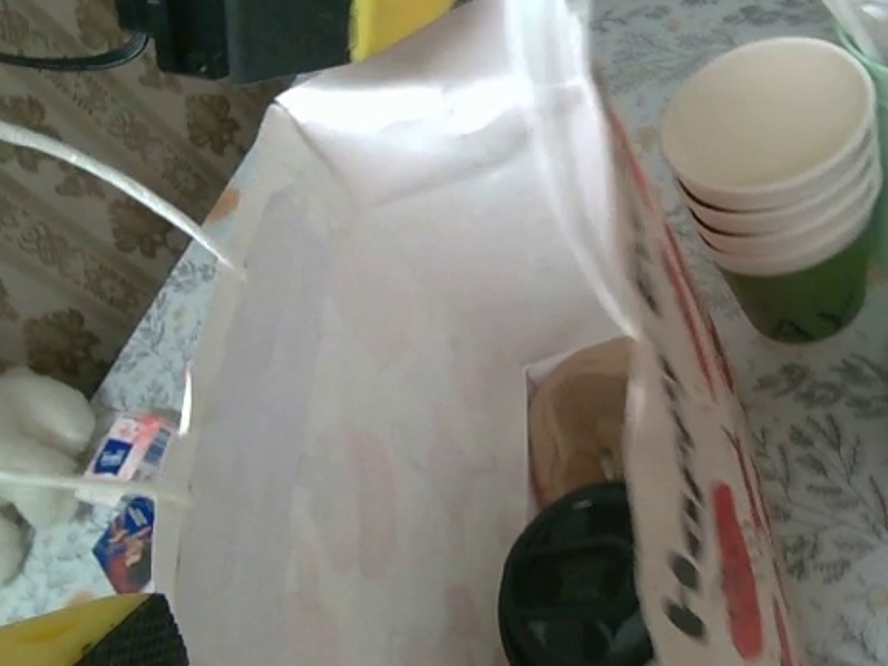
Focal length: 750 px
the open red-and-white paper bag at 362,360 distance along gripper axis = 0.191 m
lateral correction for the coffee cup at 573,617 = Right
end effector to the coffee cup at 573,617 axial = 0.137 m
the open red-and-white paper bag at 362,360 lateral position vs fingertips = Left by 0.068 m
